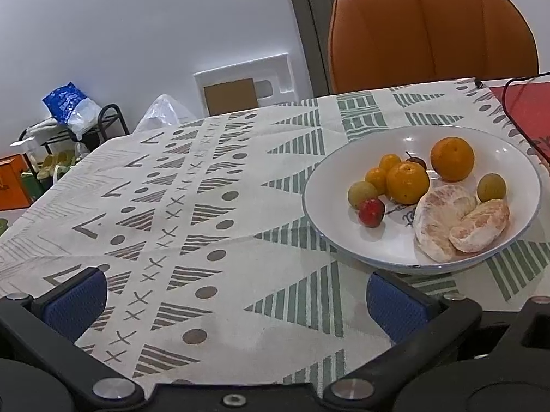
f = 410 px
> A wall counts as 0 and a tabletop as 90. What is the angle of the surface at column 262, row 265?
90 deg
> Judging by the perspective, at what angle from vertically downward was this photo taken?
56 deg
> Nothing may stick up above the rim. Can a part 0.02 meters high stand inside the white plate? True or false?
true
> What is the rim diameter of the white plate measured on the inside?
0.19 meters
